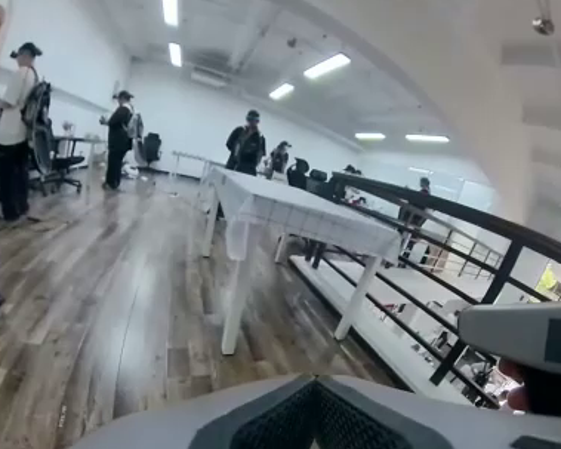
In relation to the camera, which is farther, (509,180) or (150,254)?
(509,180)

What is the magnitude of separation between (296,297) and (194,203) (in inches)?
107.05

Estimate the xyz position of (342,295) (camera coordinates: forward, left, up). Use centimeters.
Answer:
(166.0, -48.9, -55.9)

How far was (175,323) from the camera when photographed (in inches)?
41.77

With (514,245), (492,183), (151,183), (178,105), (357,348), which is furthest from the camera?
(178,105)

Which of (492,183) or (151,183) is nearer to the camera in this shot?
(492,183)

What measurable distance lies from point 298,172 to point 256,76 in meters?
4.62

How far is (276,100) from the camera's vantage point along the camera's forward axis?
20.012 ft

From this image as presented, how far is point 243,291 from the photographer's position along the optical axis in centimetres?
87.0

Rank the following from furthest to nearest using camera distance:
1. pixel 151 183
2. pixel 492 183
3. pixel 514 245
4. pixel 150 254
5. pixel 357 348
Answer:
pixel 151 183, pixel 492 183, pixel 150 254, pixel 357 348, pixel 514 245

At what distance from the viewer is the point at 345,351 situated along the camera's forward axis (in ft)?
3.73

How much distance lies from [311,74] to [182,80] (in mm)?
3516

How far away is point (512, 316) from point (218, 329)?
4.059ft

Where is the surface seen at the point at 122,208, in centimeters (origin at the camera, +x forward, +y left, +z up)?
(260.2, 197.6, 26.0)

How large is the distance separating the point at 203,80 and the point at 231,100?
888 millimetres

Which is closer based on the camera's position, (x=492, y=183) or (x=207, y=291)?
(x=207, y=291)

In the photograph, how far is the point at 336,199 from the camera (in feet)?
6.39

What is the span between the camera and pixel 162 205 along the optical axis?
3.17m

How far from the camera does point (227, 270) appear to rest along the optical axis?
5.875ft

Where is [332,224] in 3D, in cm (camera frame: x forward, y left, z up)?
(89.4, -20.8, 0.3)

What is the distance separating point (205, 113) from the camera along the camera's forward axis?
5822 millimetres

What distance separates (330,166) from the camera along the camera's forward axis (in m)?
6.64

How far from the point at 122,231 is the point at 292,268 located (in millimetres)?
1683
